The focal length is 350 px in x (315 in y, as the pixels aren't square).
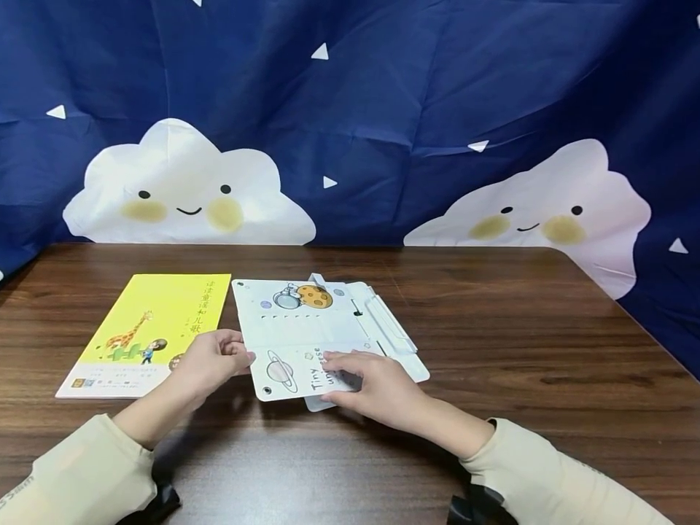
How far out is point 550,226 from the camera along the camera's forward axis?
70.7 cm

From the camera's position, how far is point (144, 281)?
55.8cm

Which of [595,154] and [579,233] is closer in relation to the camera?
[595,154]

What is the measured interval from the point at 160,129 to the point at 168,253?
0.813 feet

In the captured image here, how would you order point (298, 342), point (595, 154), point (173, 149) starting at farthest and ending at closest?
point (595, 154), point (173, 149), point (298, 342)

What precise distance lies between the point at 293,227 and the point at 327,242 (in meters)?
0.080

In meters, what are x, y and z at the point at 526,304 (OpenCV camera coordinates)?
(0.281, 0.076, 0.592)

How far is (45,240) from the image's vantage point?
2.011ft

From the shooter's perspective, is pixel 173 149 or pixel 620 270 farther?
pixel 620 270

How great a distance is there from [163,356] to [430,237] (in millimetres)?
521

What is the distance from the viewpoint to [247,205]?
2.020ft

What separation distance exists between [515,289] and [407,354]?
0.261m

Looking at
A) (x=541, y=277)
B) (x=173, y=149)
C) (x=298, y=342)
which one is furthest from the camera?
(x=541, y=277)

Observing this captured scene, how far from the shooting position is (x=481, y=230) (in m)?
0.692

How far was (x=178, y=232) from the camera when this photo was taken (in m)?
0.657

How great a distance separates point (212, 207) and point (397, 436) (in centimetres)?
51.1

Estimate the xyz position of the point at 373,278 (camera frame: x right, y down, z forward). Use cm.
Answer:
(4.0, 3.1, 61.9)

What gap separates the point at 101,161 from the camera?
0.542 meters

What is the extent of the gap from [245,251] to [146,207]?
0.201m

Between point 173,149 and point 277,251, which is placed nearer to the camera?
point 173,149

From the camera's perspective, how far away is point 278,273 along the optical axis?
603 mm

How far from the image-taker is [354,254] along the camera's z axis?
2.238 ft

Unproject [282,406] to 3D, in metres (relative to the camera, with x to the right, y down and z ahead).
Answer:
(-0.080, 0.190, 0.407)
